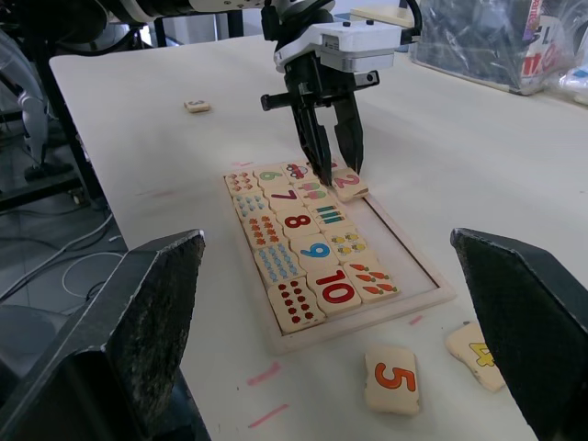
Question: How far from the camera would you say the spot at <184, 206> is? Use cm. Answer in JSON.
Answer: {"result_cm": 31.5}

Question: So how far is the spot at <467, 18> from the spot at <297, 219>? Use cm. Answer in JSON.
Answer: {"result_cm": 48.6}

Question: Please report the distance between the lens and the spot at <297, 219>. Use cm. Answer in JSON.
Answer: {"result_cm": 29.4}

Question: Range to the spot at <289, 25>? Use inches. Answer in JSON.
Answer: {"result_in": 11.4}

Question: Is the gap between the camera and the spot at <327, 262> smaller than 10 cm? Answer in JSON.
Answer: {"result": false}

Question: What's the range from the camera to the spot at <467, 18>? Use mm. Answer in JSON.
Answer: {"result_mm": 551}

